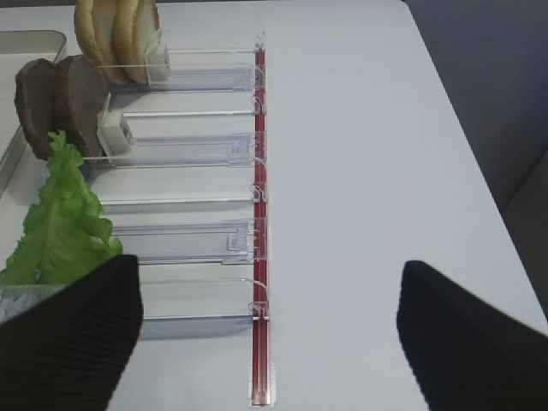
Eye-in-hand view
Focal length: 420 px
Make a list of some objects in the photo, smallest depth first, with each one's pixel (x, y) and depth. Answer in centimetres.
green lettuce leaf: [65, 237]; 27.4 cm
bread slice: [36, 83]; 32.4 cm
bread slice: [82, 92]; 33.3 cm
bread slice: [93, 19]; 38.7 cm
bread slice: [135, 21]; 39.9 cm
white tray: [17, 49]; 50.0 cm

